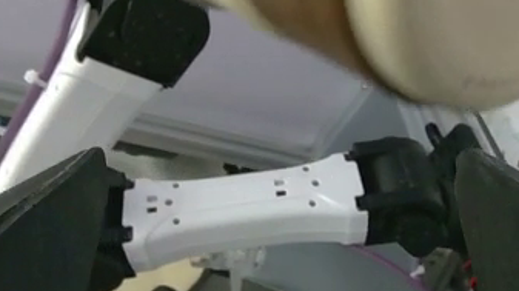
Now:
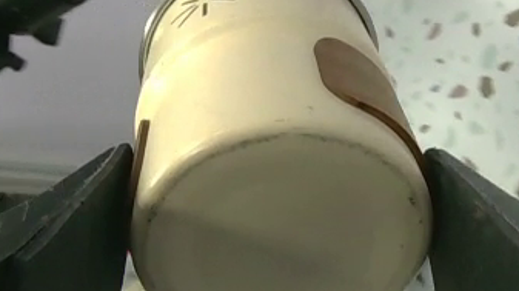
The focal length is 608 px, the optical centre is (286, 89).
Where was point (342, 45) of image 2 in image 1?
moved
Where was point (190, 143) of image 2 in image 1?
moved
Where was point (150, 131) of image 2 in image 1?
moved
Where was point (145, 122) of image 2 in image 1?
moved
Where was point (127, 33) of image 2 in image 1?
out of view
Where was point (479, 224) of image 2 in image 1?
on the gripper
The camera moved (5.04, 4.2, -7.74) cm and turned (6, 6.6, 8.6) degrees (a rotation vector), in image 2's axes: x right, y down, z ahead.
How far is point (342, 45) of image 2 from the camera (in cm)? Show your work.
In image 1: it moved, so can't triangulate
Estimated depth ≈ 14.2 cm
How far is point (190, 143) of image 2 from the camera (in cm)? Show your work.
In image 1: it moved, so can't triangulate
Estimated depth ≈ 11.2 cm
